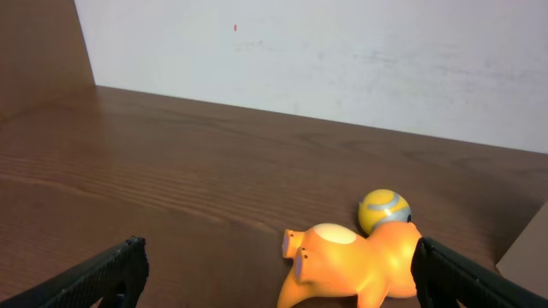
Input: Which vertical edge of the picture, left or right, is nearest to the yellow ball?
A) right
B) left
Output: A) right
Input: Which way, right or left, should you tell someone standing in front of the camera and facing it to turn so the yellow ball is straight ahead?
A) left
B) right
Output: A) left
